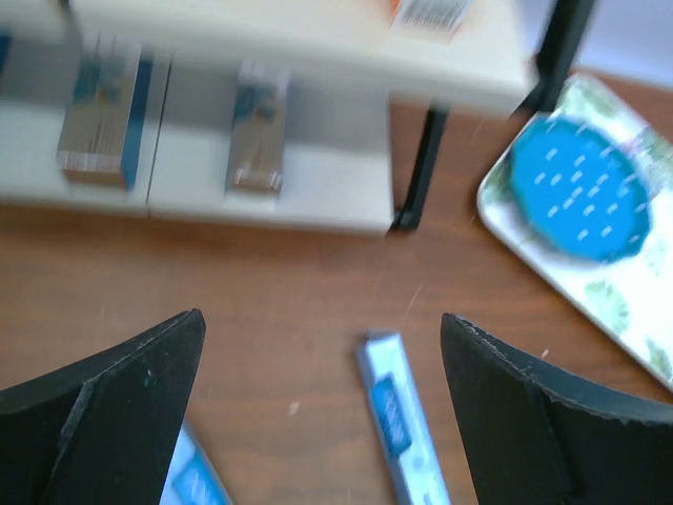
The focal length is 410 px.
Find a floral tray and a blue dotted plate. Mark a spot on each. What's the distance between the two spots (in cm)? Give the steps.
Floral tray: at (623, 295), depth ~ 48.4 cm
Blue dotted plate: at (580, 194), depth ~ 50.0 cm
Gap across the image ~ 12.9 cm
Depth gap = 50.0 - 48.4 = 1.6 cm
Distance = sqrt(gap across the image**2 + depth gap**2) = sqrt(12.9**2 + 1.6**2) = 13.0 cm
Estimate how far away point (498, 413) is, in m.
0.096
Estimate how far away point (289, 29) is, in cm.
19.2
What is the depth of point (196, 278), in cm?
37.3
